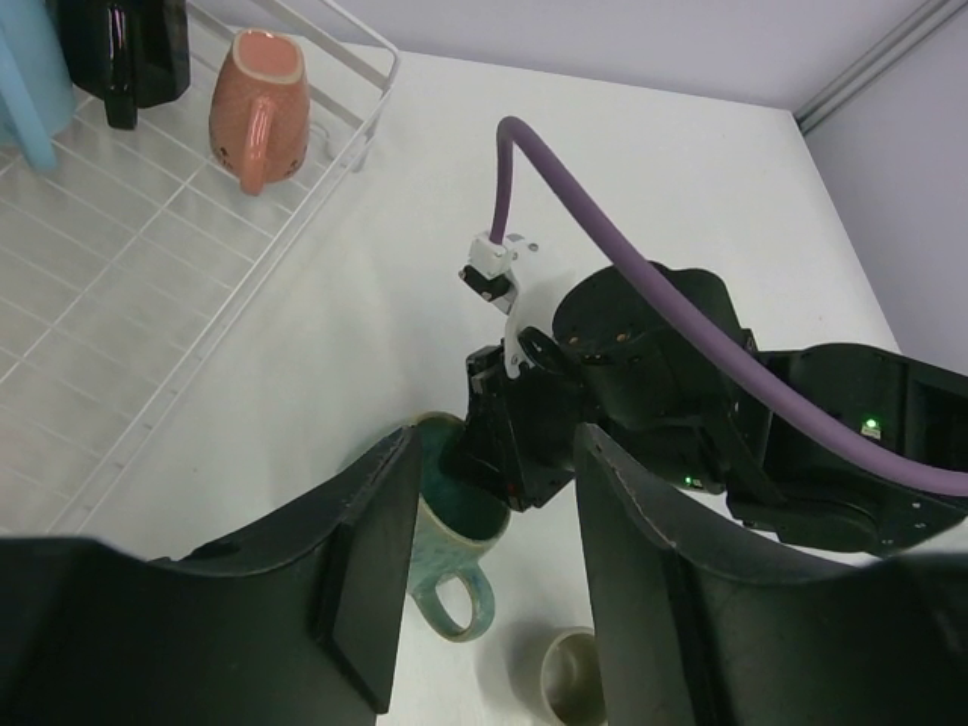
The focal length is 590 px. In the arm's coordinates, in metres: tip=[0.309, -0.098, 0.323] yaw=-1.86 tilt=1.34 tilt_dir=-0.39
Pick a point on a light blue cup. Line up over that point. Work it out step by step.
Light blue cup: at (38, 102)
Where the gripper would land: (325, 570)
Offset right in the image ≈ -0.219 m
Offset up in the image ≈ 0.251 m
Image right, in the arm's axes = (cos(yaw), sin(yaw)) = (cos(-1.86), sin(-1.86)) = (-0.285, -0.958)
Image up, in the arm's axes = (-sin(yaw), cos(yaw)) = (0.958, -0.285)
Move = offset right × image right + offset up × image up = -0.219 × (-0.285, -0.958) + 0.251 × (0.958, -0.285) = (0.303, 0.138) m
Target = tip + move = (0.309, -0.098) + (0.303, 0.138) = (0.612, 0.040) m
Length of the move = √(0.303² + 0.138²) = 0.333 m
Lined up before moving (within 0.02 m)? 0.333 ≥ 0.02, so no
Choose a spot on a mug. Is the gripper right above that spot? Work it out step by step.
Mug: at (260, 99)
Where the gripper would land: (325, 570)
Offset right in the image ≈ -0.094 m
Offset up in the image ≈ 0.265 m
Image right, in the arm's axes = (cos(yaw), sin(yaw)) = (cos(-1.86), sin(-1.86)) = (-0.285, -0.958)
Image up, in the arm's axes = (-sin(yaw), cos(yaw)) = (0.958, -0.285)
Move = offset right × image right + offset up × image up = -0.094 × (-0.285, -0.958) + 0.265 × (0.958, -0.285) = (0.281, 0.015) m
Target = tip + move = (0.309, -0.098) + (0.281, 0.015) = (0.590, -0.083) m
Length of the move = √(0.281² + 0.015²) = 0.281 m
Lined up (within 0.02 m)? 0.281 ≥ 0.02, so no
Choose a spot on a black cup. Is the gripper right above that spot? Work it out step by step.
Black cup: at (126, 46)
Where the gripper would land: (325, 570)
Offset right in the image ≈ -0.178 m
Offset up in the image ≈ 0.289 m
Image right, in the arm's axes = (cos(yaw), sin(yaw)) = (cos(-1.86), sin(-1.86)) = (-0.285, -0.958)
Image up, in the arm's axes = (-sin(yaw), cos(yaw)) = (0.958, -0.285)
Move = offset right × image right + offset up × image up = -0.178 × (-0.285, -0.958) + 0.289 × (0.958, -0.285) = (0.328, 0.088) m
Target = tip + move = (0.309, -0.098) + (0.328, 0.088) = (0.637, -0.010) m
Length of the move = √(0.328² + 0.088²) = 0.340 m
Lined up (within 0.02 m)? 0.340 ≥ 0.02, so no
